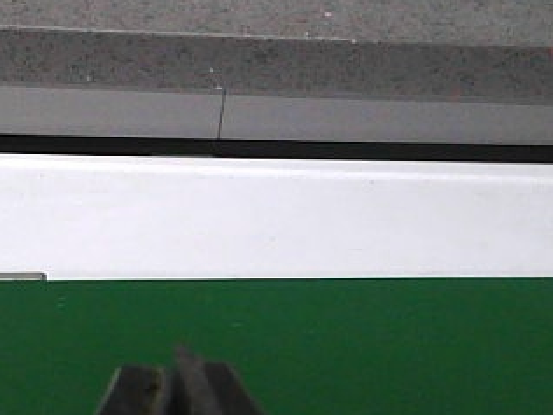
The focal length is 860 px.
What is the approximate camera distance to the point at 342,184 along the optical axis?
59.0cm

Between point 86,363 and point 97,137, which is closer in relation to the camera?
point 86,363

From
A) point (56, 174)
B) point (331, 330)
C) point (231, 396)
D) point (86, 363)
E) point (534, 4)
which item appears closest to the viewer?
point (231, 396)

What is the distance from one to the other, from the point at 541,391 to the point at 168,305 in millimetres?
165

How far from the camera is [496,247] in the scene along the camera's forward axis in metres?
0.560

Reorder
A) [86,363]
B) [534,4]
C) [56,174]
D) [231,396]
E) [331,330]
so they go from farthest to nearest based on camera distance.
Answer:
[534,4] → [56,174] → [331,330] → [86,363] → [231,396]

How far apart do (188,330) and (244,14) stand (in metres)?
0.249

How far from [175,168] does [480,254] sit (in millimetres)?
202

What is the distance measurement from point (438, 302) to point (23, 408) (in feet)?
0.652

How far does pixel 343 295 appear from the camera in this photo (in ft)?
1.358

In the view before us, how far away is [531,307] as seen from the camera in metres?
0.425

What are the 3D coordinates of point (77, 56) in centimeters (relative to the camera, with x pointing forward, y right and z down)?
(52.6, -12.3, -9.4)

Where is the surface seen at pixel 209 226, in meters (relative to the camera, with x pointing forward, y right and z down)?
(0.539, -0.042, 0.012)

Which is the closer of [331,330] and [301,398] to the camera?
[301,398]

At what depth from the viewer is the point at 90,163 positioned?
1.873 feet

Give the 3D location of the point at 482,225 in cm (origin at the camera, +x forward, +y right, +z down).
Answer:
(57.6, 13.1, 1.2)

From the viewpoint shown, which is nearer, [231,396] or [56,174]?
[231,396]

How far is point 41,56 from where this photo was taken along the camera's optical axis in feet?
1.720

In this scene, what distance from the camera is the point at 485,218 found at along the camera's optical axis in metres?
0.582

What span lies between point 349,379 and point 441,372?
0.042m

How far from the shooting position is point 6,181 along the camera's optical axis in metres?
0.544

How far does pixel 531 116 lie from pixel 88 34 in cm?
30.9

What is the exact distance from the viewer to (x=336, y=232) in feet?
1.811
